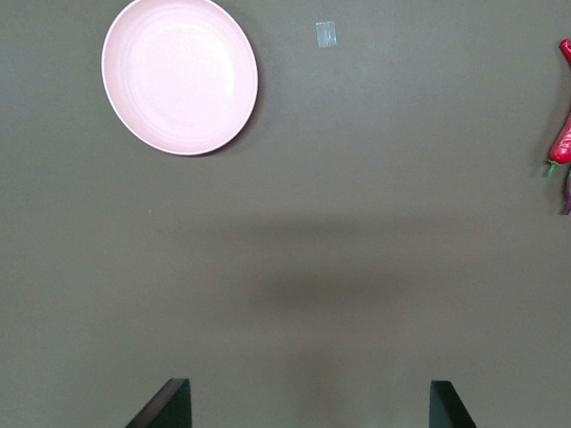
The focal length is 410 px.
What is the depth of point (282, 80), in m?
0.54
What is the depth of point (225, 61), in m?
0.53
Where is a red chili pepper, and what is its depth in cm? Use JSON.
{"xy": [562, 152], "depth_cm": 54.7}
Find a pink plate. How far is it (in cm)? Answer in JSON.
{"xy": [180, 67], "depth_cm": 53.2}
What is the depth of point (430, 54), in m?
0.53
